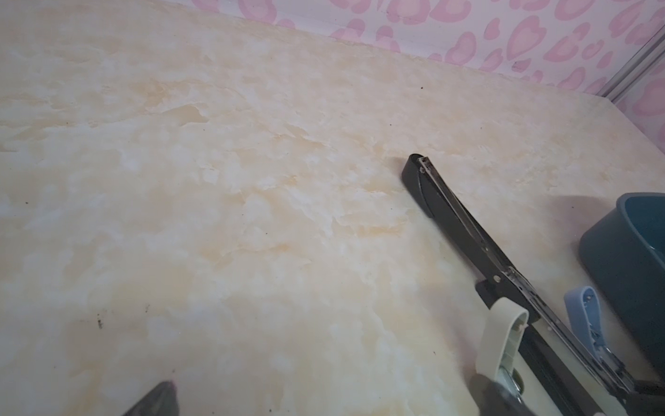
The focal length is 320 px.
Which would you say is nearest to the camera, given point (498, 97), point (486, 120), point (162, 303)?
point (162, 303)

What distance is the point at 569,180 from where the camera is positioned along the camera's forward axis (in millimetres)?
462

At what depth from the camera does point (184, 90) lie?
34.2 centimetres

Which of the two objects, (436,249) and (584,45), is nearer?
(436,249)

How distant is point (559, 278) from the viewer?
337mm

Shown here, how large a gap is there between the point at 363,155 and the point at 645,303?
0.30m

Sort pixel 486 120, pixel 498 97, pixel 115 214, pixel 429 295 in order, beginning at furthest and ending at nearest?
pixel 498 97 → pixel 486 120 → pixel 429 295 → pixel 115 214

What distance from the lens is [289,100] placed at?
1.263 feet

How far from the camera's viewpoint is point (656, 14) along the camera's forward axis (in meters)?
0.63

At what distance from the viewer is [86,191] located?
24.3 centimetres

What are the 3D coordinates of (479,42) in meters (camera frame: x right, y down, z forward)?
(0.275, -0.290, 0.610)

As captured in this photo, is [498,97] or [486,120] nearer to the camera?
[486,120]

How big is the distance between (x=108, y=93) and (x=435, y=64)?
494 millimetres

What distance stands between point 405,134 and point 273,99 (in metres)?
0.17

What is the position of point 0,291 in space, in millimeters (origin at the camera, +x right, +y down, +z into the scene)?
(-204, 48, 188)

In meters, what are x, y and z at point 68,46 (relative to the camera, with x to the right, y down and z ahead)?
(-0.277, -0.158, 0.331)

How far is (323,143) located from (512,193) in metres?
0.25

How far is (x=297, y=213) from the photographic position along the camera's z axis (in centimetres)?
28.9

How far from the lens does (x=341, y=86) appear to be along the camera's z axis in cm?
43.9

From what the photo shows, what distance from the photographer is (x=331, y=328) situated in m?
0.23

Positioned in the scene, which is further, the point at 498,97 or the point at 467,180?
the point at 498,97

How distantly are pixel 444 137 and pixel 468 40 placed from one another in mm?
280

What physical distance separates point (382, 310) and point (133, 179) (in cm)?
22.8
